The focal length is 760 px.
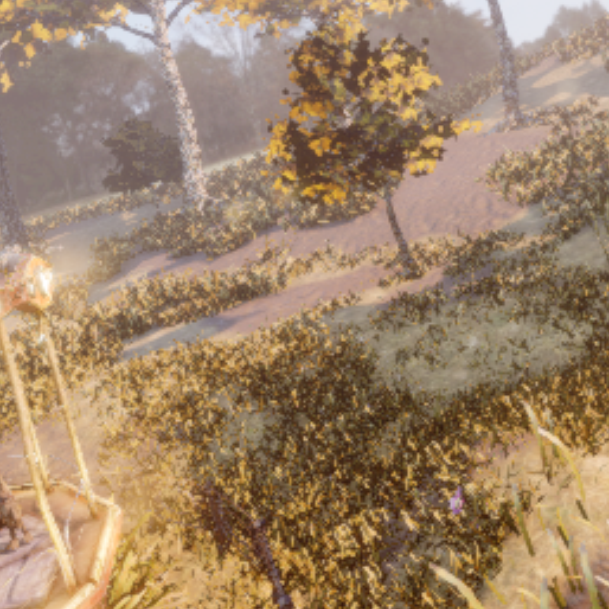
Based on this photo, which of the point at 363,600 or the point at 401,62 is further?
the point at 401,62

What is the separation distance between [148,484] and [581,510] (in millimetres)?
7706

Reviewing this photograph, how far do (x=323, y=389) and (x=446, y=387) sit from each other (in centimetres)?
248

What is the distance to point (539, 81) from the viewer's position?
140 ft

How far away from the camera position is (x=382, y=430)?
13.7 metres

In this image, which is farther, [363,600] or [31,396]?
[31,396]

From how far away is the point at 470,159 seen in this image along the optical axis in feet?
107

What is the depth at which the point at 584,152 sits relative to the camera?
2483 cm

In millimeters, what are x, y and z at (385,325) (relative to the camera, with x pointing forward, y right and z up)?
(17928, 1947, -374)

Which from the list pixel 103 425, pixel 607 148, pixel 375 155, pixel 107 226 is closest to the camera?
pixel 103 425

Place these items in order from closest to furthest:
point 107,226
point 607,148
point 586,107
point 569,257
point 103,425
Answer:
point 103,425, point 569,257, point 607,148, point 586,107, point 107,226

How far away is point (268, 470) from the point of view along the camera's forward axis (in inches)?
585

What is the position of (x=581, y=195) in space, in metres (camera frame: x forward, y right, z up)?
(21.54, 8.25, 3.26)

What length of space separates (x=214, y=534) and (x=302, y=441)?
2.33 meters

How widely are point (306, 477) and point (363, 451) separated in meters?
1.15

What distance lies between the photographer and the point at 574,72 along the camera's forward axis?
40.6m

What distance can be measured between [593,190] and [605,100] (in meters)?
13.6

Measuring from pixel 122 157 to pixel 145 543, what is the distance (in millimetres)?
36156

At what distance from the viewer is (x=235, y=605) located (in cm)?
1206

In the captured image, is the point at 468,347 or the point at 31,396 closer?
the point at 468,347

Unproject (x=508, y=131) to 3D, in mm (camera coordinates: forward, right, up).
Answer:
(35080, 9939, 8426)

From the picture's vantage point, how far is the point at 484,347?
15659mm

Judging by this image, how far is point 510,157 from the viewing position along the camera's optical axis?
2758 centimetres
